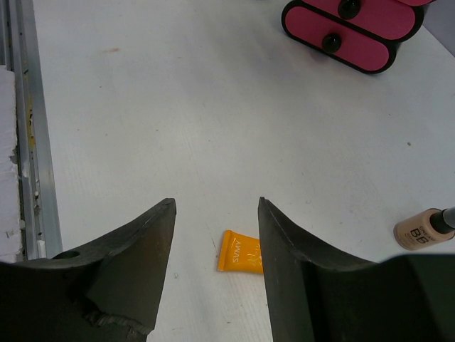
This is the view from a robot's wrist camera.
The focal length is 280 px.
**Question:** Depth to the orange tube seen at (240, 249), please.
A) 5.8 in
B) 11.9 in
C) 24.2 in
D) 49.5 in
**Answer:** B) 11.9 in

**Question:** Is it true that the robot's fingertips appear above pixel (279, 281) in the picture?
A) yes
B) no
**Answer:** A) yes

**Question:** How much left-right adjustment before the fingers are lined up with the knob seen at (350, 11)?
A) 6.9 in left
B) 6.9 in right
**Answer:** B) 6.9 in right

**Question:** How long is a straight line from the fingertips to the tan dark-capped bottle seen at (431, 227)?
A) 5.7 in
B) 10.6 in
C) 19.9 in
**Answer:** B) 10.6 in

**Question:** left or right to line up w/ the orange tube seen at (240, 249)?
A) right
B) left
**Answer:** A) right

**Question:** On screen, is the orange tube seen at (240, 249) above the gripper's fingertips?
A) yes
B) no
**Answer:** B) no

